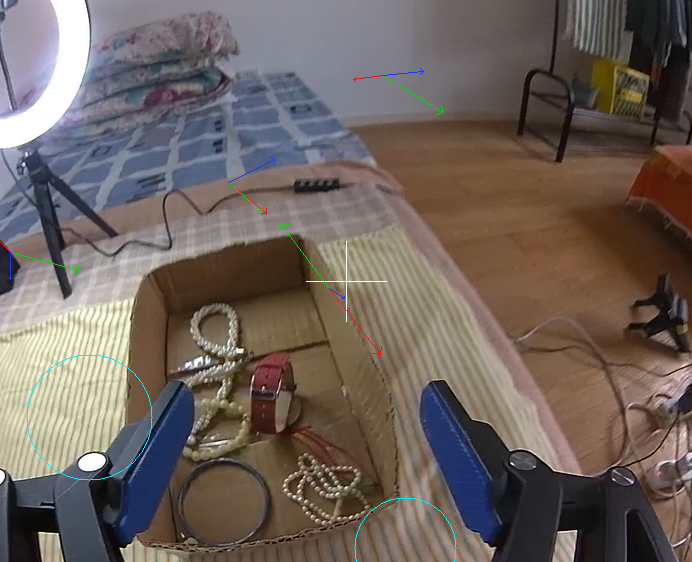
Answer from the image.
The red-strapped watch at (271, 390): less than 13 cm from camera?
nope

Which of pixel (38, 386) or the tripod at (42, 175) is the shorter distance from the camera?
pixel (38, 386)

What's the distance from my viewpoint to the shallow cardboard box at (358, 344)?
roughly 27.1 cm

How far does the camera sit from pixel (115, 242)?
roughly 47.7 cm

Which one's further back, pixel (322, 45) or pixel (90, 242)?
pixel (322, 45)

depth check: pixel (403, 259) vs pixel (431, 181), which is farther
pixel (431, 181)

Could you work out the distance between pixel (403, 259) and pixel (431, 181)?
roughly 93.5 cm

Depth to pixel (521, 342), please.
roughly 74.2 cm

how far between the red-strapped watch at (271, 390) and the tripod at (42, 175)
roughly 41.9 cm

